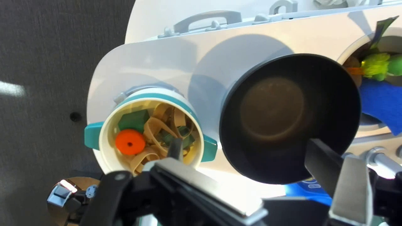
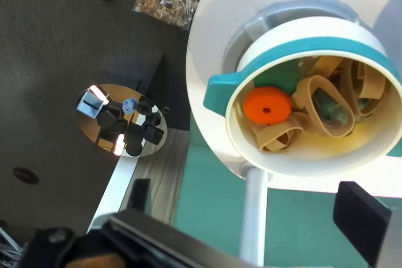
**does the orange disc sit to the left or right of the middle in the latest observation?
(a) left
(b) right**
b

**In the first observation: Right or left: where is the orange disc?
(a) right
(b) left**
b

